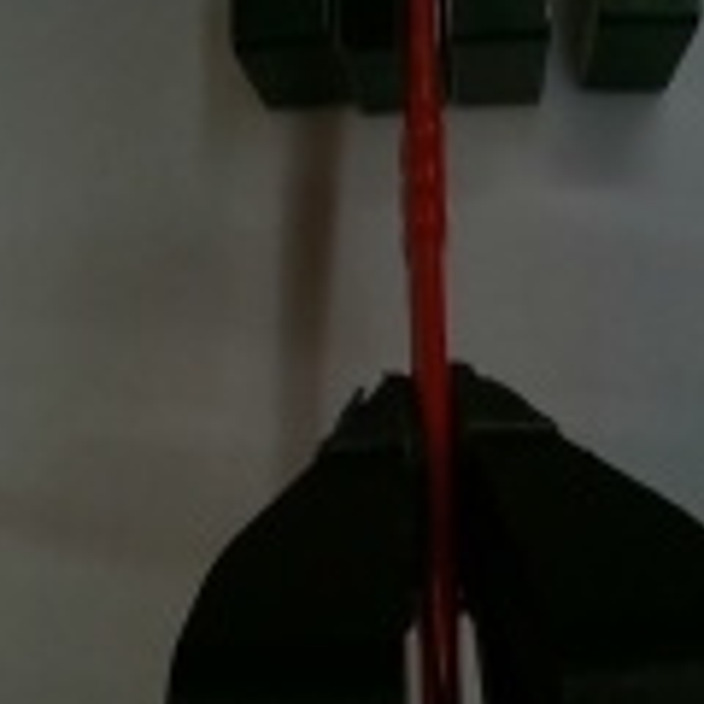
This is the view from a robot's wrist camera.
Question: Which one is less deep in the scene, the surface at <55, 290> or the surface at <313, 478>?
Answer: the surface at <313, 478>

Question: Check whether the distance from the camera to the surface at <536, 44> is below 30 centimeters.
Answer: yes

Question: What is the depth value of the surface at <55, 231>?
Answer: 23.4 centimeters

